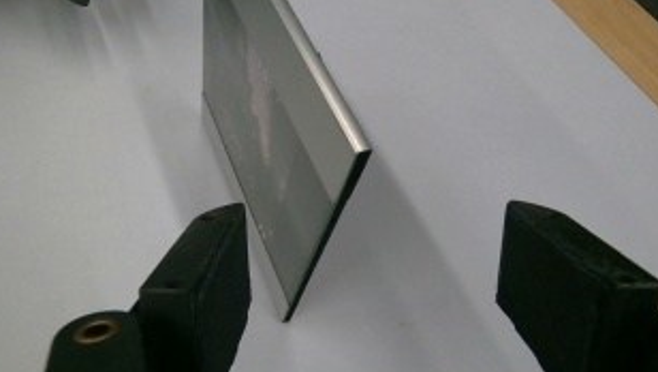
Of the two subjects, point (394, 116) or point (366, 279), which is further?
point (394, 116)

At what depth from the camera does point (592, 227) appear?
0.302 metres

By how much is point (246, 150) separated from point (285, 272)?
7.0 cm

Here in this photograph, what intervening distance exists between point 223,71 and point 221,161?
7.3cm

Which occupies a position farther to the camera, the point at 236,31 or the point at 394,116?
the point at 394,116

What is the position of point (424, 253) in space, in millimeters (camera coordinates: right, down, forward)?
(60, 42, 289)

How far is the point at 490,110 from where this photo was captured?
34.5cm

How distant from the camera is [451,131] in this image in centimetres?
33.4

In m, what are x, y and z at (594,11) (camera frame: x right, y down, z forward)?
(0.244, -0.159, 0.425)

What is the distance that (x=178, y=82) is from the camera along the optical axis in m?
0.348

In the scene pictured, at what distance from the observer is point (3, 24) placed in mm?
368

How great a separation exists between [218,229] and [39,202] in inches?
10.54

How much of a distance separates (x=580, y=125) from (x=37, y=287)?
0.379m

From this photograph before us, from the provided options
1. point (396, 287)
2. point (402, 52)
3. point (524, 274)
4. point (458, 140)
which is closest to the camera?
point (524, 274)

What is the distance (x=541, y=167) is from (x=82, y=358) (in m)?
0.320

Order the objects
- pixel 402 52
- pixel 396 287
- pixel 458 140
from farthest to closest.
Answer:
pixel 402 52
pixel 458 140
pixel 396 287

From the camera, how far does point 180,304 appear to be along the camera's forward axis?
0.224ft

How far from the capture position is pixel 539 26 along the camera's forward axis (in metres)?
0.387

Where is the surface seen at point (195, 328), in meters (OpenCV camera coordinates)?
(-0.020, 0.021, 0.069)

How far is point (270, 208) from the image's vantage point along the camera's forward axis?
0.779 feet

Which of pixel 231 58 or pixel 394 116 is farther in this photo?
pixel 394 116

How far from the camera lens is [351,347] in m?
0.262

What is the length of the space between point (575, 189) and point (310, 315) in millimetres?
199
